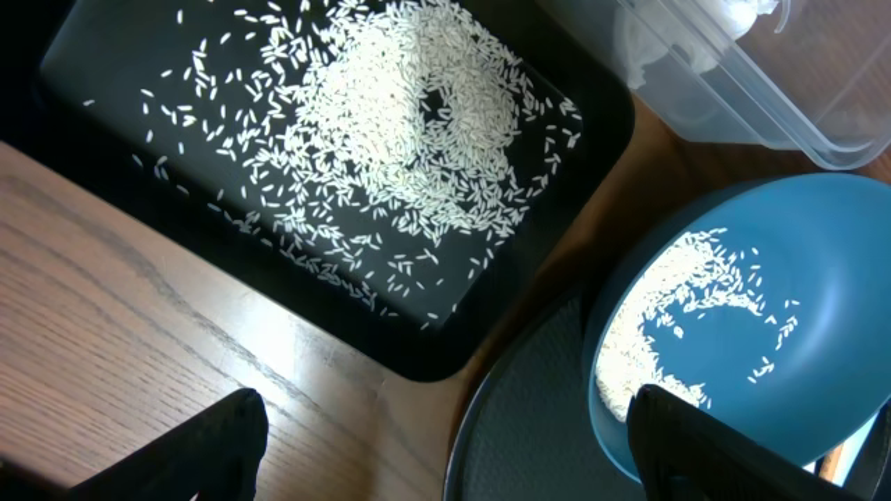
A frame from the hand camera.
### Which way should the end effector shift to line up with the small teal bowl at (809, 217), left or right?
For the small teal bowl at (809, 217), it's right.

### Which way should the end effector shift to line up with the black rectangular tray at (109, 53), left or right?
For the black rectangular tray at (109, 53), it's left.

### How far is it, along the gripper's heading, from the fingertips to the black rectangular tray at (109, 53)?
Looks like 180mm.

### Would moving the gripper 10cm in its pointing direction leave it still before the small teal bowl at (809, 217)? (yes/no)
Yes

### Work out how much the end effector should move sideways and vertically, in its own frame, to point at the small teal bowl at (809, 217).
It's 210mm to the right and 24mm down.

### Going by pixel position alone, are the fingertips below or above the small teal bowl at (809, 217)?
The fingertips appear below the small teal bowl at (809, 217) in the image.

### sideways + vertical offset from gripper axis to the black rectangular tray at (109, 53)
Go 174mm to the left and 63mm up.

